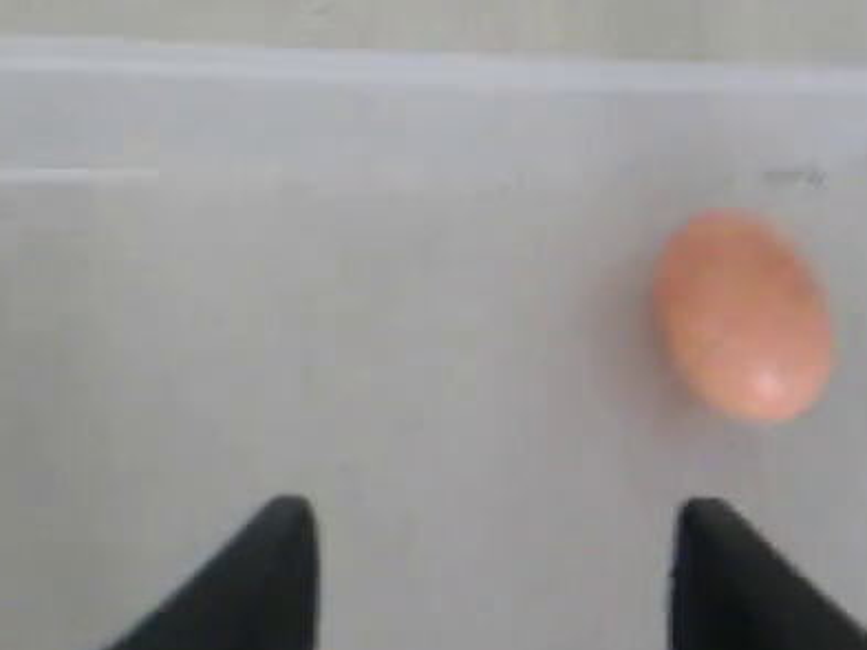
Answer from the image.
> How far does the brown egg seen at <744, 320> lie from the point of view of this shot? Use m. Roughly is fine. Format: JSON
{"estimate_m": 0.28}
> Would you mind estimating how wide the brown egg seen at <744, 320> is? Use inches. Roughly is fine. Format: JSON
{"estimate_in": 2}
